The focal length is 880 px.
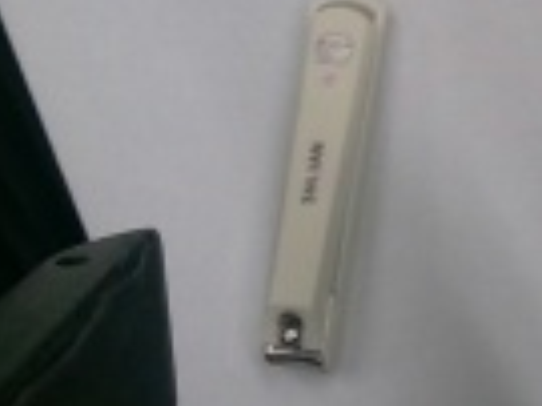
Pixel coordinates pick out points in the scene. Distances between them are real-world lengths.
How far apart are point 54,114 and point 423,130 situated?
75 millimetres

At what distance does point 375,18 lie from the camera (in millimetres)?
168

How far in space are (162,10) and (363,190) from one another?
5.6cm

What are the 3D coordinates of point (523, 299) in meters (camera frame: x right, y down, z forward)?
(0.047, 0.018, 0.158)

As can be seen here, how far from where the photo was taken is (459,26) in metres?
0.168

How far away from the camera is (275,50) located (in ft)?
0.580

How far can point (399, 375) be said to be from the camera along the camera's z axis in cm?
16.2

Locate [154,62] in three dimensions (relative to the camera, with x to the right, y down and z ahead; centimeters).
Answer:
(-2.2, -2.8, 18.3)

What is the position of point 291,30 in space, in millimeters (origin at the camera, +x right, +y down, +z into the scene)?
(5, -34, 177)

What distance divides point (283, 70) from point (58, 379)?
0.361 feet

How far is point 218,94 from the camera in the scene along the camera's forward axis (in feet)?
0.585

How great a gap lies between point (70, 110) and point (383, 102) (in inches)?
2.49

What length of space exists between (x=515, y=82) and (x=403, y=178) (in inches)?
1.13

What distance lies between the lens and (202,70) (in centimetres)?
18.0

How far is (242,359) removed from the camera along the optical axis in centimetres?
17.0

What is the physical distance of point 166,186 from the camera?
0.585ft

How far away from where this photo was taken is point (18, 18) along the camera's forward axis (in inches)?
7.51

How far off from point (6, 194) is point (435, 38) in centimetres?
11.0
